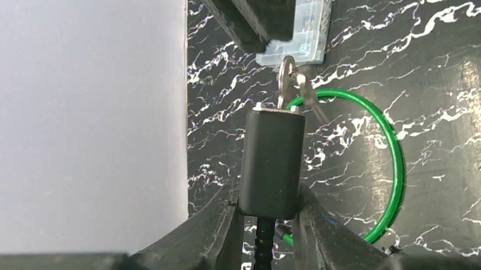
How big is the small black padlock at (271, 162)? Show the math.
Physical size ≈ 3.1 cm
Opposite edges: (266, 218), (276, 109)
Apparent size = √((276 - 266)² + (218 - 109)²) = 109 px
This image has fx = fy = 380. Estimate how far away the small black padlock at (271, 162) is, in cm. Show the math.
Distance from the camera = focal length × physical size / apparent size = 380 × 3.1 / 109 = 10.8 cm
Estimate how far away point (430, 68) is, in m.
0.524
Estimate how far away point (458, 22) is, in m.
0.507
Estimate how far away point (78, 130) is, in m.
0.747
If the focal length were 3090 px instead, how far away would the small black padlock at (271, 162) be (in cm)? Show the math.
Distance from the camera = focal length × physical size / apparent size = 3090 × 3.1 / 109 = 87.9 cm
